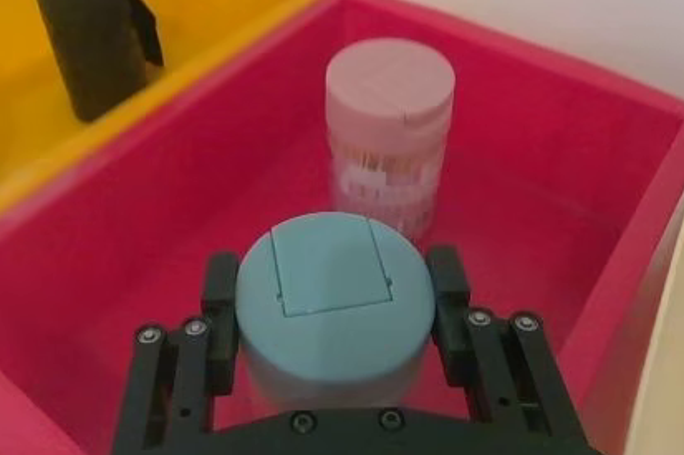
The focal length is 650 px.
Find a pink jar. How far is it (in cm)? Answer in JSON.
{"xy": [391, 86], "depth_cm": 24.4}
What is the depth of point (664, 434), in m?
0.23
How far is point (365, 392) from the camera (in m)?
0.15
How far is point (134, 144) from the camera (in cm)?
24.6
